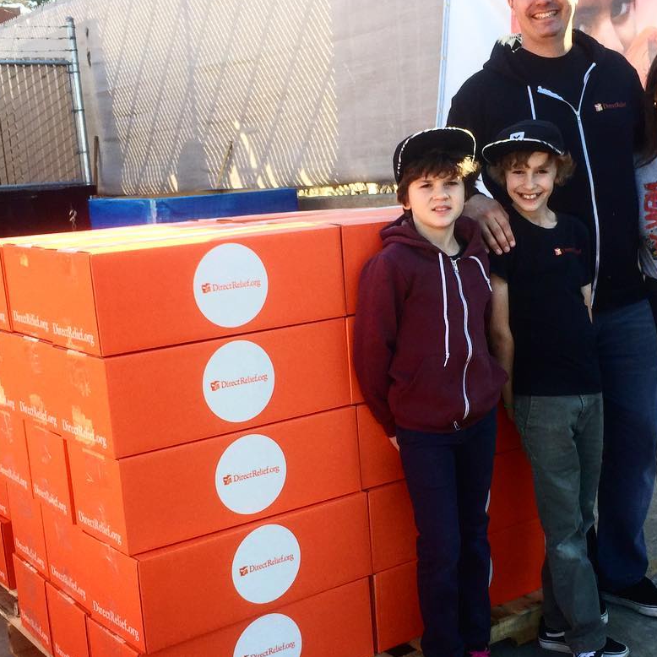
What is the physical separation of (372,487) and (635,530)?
3.57 feet

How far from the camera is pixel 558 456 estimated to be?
2.92 m

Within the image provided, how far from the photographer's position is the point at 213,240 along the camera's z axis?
2.64 meters

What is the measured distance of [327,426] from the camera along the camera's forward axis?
9.37 ft

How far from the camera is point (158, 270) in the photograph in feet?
8.31

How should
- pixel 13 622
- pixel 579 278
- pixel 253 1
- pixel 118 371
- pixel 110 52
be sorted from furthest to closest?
pixel 110 52
pixel 253 1
pixel 13 622
pixel 579 278
pixel 118 371

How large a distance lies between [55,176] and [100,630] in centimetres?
1193

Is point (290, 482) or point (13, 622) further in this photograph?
point (13, 622)

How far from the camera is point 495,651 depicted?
3.27m

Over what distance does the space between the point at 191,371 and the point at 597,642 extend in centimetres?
155

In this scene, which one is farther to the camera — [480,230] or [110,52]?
[110,52]

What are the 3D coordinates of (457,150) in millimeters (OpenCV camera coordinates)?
(383, -528, 2793)

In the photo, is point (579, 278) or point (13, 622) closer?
point (579, 278)

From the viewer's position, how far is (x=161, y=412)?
255 centimetres

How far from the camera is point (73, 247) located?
2.66 metres

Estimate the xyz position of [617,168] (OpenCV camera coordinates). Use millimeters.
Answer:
(965, -533, 3128)

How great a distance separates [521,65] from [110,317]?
157cm

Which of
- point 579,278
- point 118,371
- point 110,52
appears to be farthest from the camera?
point 110,52

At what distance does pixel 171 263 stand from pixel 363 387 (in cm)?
70

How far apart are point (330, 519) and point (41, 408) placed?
0.96m

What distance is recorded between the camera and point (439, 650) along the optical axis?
2869 mm

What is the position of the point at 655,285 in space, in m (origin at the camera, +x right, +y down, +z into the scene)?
(1.18, -0.16, 3.36)

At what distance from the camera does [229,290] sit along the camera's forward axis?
266 cm
